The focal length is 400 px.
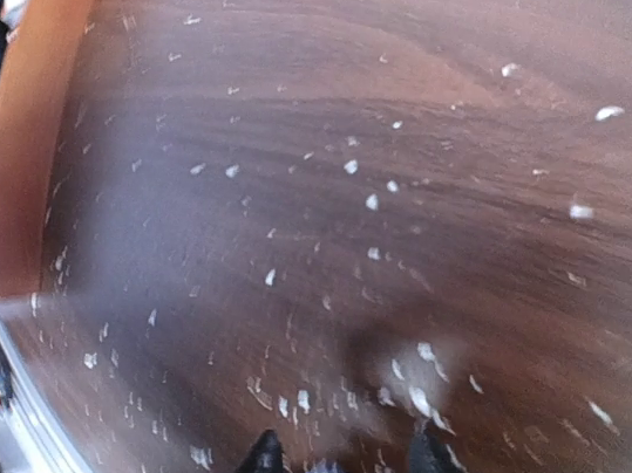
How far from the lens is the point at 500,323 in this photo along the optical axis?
3.66 inches

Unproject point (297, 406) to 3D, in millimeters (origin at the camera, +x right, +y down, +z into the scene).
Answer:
(-7, 58, 128)

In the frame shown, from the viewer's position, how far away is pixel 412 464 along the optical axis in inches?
3.39

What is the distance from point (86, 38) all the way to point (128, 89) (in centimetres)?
8.9

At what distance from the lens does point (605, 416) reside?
0.077 metres

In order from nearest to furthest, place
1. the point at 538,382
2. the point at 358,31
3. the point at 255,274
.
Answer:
the point at 538,382 < the point at 358,31 < the point at 255,274

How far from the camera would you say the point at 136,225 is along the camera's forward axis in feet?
0.573

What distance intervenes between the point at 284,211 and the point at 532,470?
110 millimetres

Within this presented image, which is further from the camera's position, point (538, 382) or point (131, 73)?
point (131, 73)

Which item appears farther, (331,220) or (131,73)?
(131,73)

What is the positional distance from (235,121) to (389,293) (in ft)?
0.271

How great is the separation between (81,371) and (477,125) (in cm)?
26.1

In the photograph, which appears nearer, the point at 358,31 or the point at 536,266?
the point at 536,266

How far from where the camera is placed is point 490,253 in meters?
0.094

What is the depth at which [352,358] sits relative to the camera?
116 mm

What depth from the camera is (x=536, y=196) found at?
0.088m

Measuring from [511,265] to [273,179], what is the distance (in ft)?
0.257

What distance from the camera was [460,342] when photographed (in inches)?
3.89

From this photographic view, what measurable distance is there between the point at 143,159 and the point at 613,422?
0.202 m

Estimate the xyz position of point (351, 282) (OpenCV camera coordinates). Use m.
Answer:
(0.010, 0.014, 0.116)

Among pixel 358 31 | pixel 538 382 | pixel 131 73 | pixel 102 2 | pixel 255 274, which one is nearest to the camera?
pixel 538 382

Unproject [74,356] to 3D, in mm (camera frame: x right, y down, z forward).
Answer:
(-162, 79, 225)

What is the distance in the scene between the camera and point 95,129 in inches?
7.85
